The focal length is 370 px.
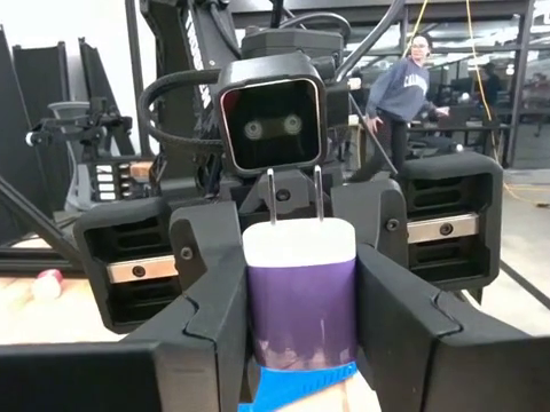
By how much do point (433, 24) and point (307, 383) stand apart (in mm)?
4376

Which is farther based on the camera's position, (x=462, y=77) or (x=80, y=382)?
(x=462, y=77)

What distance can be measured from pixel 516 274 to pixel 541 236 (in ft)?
2.588

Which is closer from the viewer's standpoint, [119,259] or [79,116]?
[119,259]

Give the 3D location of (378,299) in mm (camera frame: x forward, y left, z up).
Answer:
(83, -23, -20)

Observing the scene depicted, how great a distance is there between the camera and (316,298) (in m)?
0.091

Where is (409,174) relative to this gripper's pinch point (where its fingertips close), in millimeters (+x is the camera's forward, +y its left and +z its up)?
(55, -49, 32)

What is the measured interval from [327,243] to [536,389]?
5.6 centimetres

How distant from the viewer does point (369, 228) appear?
0.457 feet

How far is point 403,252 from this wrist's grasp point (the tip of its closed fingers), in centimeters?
5.1

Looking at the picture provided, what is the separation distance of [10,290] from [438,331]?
2.040 feet

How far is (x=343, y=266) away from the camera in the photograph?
93 mm

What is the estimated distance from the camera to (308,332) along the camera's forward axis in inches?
3.62

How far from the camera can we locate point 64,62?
353.0cm

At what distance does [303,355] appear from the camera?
93 mm

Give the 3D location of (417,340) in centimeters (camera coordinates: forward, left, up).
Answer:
(6.7, -2.5, -2.4)

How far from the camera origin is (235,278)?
8.4 cm

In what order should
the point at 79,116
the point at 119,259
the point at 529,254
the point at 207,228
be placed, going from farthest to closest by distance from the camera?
the point at 529,254 → the point at 79,116 → the point at 119,259 → the point at 207,228

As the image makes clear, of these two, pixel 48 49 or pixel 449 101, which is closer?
pixel 48 49

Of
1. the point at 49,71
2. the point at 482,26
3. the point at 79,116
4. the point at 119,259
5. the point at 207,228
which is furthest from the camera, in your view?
the point at 482,26

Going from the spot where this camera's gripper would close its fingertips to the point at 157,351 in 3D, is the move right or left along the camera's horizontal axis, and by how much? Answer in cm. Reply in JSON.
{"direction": "left", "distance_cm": 2.2}

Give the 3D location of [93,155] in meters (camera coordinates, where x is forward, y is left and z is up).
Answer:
(1.721, 0.832, 0.233)

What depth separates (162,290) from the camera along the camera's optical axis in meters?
0.171

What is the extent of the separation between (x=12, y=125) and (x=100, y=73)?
1.048 m

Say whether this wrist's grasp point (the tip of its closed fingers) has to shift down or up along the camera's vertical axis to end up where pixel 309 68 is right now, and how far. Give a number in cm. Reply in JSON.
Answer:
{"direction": "up", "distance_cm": 7.3}

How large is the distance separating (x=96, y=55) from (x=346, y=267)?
431.1 centimetres

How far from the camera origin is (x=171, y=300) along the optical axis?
0.565ft
